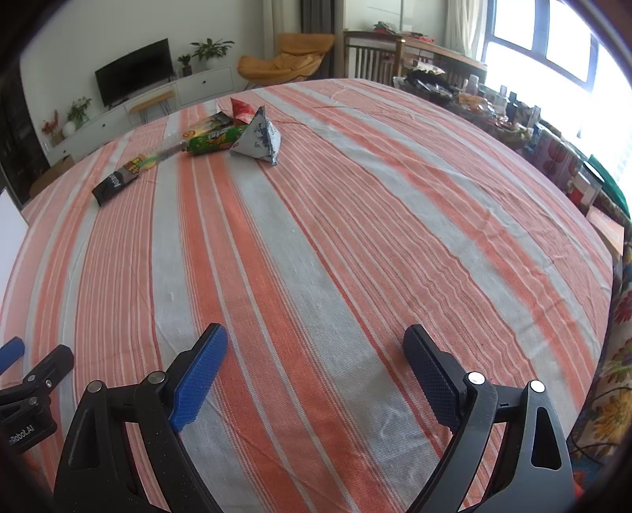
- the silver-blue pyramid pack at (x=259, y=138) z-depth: 21.0 centimetres
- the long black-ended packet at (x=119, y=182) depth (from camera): 20.8 centimetres
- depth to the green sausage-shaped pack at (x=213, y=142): 23.4 centimetres
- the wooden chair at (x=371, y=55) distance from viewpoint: 143.0 centimetres
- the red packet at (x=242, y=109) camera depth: 26.7 centimetres
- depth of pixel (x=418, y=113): 34.4 centimetres
